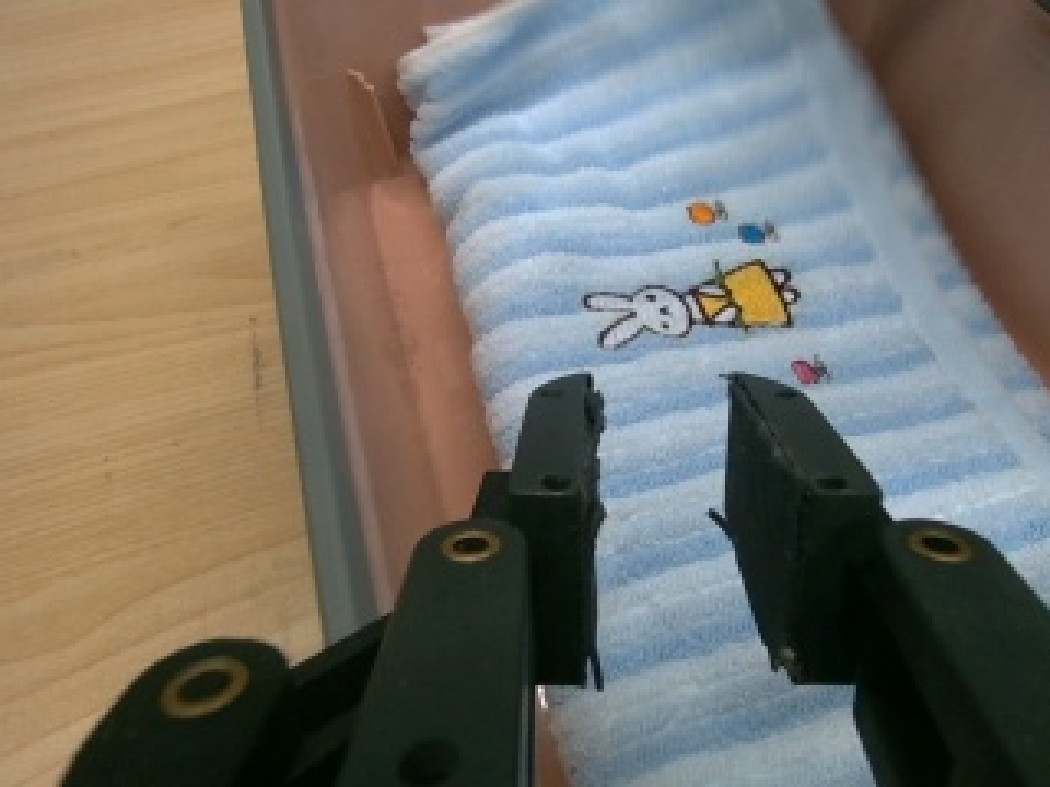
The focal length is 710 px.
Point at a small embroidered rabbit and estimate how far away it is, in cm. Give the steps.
Position in the image: (743, 300)
Endpoints: (619, 313), (795, 290)
Span in pixels = √((795 - 619)² + (313 - 290)²) = 177 px
Real span ≈ 5.3 cm
Distance from the camera = focal length × real span / span in pixels = 710 × 5.3 / 177 = 21.3 cm
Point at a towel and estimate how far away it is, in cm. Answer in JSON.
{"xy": [697, 237], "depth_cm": 21.3}
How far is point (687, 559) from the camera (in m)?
0.159
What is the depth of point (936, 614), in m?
0.061
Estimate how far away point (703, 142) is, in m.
0.232
